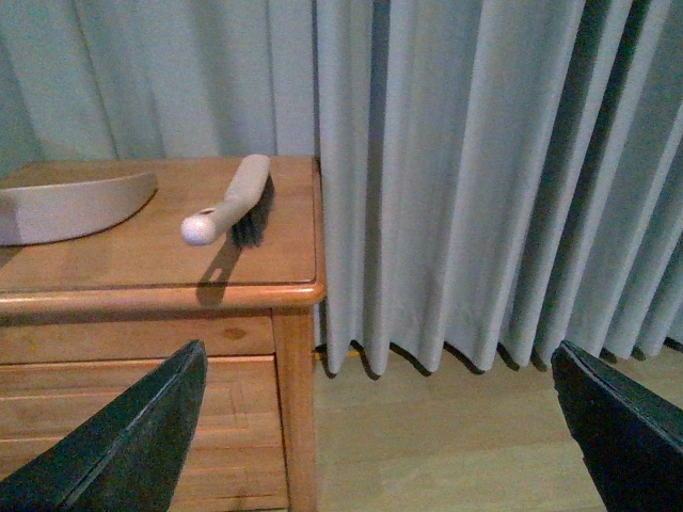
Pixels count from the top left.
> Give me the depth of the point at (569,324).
105.7 cm
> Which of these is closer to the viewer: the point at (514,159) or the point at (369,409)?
the point at (514,159)
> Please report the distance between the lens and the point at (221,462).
55.0 cm
